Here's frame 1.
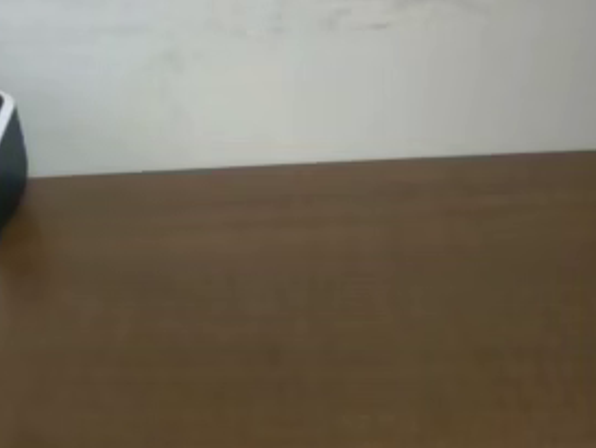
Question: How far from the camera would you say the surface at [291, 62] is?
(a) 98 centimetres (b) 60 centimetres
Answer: (b)

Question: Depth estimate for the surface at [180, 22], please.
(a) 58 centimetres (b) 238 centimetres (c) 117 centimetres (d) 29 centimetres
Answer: (a)

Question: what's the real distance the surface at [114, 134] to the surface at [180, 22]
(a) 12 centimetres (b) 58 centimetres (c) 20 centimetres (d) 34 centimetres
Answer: (a)

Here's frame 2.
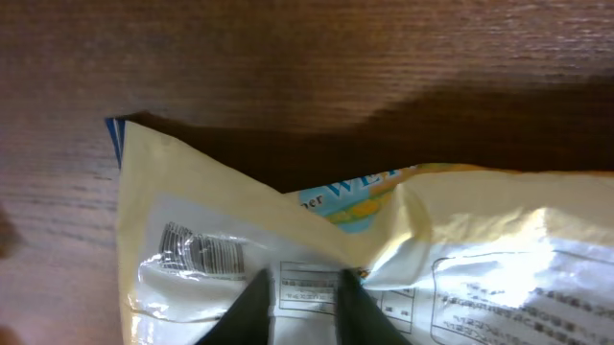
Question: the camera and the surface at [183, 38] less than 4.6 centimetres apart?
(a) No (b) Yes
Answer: (a)

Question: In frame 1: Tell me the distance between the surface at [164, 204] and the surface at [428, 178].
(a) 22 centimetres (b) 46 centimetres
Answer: (a)

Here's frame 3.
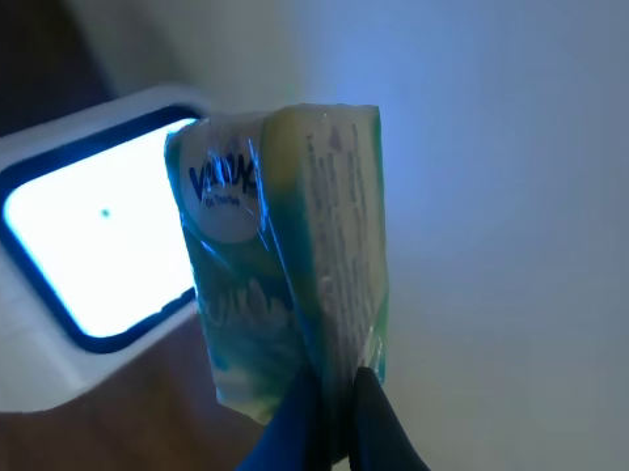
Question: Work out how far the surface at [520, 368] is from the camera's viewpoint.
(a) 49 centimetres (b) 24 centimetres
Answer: (b)

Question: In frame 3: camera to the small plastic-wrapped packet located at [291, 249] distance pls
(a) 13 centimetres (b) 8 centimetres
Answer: (b)

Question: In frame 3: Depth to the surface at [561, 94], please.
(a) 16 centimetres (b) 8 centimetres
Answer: (a)

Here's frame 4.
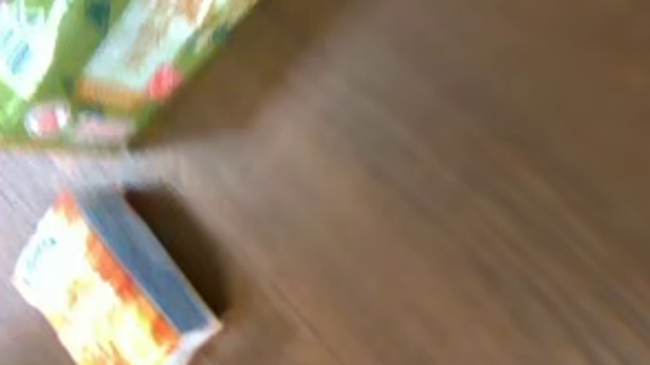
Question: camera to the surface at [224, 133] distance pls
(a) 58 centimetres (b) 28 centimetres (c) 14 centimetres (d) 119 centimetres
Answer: (b)

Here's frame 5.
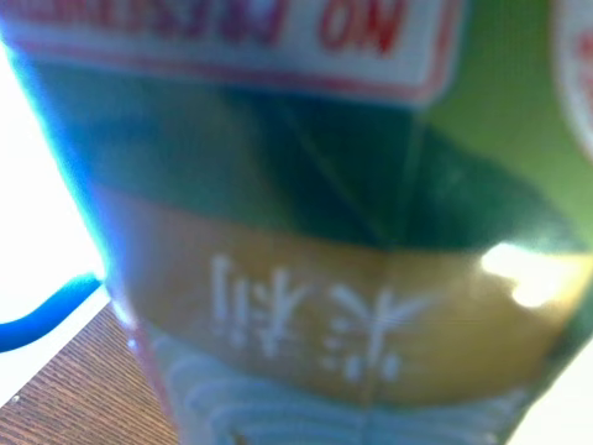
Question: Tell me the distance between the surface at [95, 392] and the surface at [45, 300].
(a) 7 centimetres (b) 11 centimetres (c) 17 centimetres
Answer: (b)

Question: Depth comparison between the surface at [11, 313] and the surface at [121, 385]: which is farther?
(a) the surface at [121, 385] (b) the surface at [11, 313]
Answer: (a)

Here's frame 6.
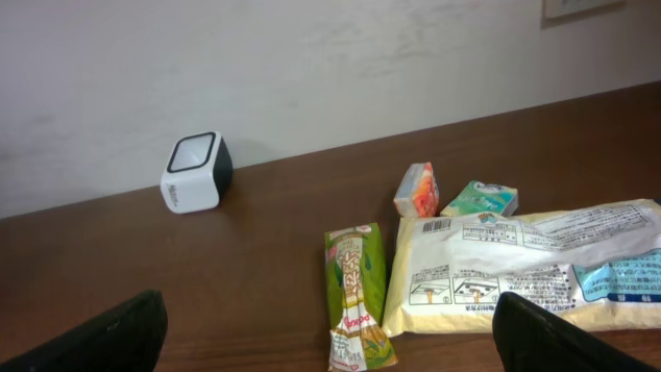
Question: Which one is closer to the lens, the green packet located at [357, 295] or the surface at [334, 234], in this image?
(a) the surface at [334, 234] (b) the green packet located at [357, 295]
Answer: (b)

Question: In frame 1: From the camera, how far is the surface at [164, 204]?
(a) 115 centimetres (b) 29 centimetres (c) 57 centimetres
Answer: (c)

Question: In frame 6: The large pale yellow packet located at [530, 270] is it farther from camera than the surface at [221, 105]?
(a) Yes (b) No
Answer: (b)

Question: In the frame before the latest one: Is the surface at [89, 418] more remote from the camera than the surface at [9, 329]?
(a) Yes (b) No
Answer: (a)

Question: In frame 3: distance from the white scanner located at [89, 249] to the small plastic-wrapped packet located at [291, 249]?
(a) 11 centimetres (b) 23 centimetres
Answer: (a)

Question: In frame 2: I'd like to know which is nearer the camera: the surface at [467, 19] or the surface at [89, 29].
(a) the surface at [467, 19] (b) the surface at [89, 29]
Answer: (a)

